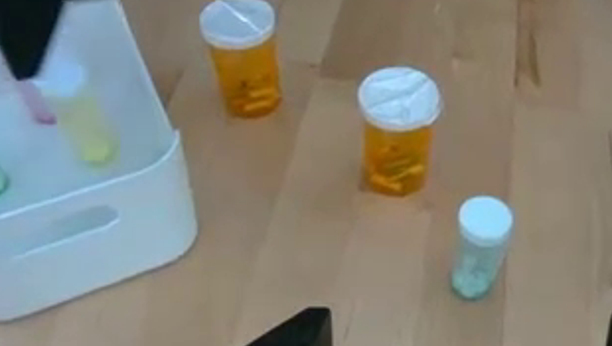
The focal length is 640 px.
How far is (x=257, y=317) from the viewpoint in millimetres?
347

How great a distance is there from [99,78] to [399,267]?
0.819ft

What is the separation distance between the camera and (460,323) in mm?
333

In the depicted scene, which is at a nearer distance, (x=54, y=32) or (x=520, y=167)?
(x=54, y=32)

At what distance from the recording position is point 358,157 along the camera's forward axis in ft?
1.38

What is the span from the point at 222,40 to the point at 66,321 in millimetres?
182

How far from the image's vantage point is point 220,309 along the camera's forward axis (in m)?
0.35

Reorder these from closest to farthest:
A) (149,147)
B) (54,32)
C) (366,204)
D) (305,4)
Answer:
(54,32), (366,204), (149,147), (305,4)

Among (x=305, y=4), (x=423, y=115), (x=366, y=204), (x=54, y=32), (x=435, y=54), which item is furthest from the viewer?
(x=305, y=4)

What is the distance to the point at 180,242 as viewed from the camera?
0.37 metres

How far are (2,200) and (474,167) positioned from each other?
0.943 ft

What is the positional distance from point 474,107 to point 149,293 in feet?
0.81

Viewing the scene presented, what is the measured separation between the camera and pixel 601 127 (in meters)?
0.42

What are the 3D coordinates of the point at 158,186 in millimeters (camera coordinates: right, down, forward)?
(-69, 8, 325)

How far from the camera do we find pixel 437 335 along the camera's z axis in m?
0.33

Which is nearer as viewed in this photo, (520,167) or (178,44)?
(520,167)

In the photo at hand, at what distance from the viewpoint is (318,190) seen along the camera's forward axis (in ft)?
1.32

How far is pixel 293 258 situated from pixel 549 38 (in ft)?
0.91

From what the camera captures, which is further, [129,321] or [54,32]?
[129,321]

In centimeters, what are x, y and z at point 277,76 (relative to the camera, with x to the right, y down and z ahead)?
(-1.7, -6.3, 43.9)

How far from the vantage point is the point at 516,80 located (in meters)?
0.46

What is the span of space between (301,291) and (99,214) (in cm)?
10.9

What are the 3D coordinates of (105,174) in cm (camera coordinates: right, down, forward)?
(-12.1, 0.3, 41.9)
